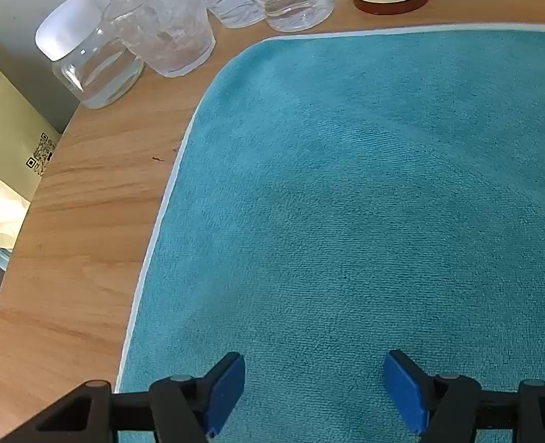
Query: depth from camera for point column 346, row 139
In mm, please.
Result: About 231 mm
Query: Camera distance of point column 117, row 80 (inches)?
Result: About 14.2 in
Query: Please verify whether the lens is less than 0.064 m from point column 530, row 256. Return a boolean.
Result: False
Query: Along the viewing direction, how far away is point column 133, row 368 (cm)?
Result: About 21.2 cm
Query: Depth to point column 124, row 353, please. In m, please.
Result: About 0.220 m
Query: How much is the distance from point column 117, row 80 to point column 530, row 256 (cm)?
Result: About 38.3 cm
